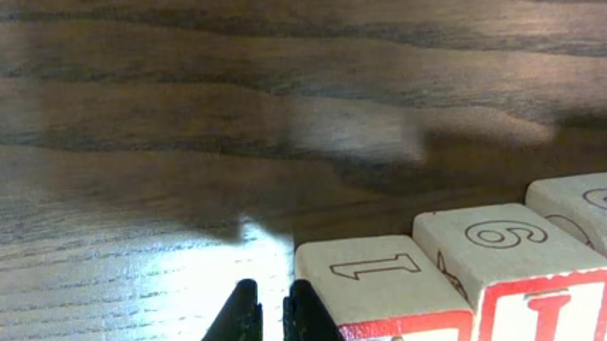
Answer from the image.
Does the gap between the lens and the surface at (x=282, y=91) exceed 50 millimetres?
Yep.
Does the gap between the lens and the surface at (x=30, y=231) exceed 200 millimetres?
Nope.
Does the gap between the lens and the surface at (x=87, y=234) exceed 200 millimetres?
Nope.
Does the gap between the lens and the surface at (x=347, y=169) exceed 70 millimetres?
Yep.
Does the gap between the lens and the surface at (x=67, y=176) exceed 220 millimetres?
Nope.
Does the gap between the lens and the surface at (x=228, y=37) exceed 43 millimetres?
Yep.
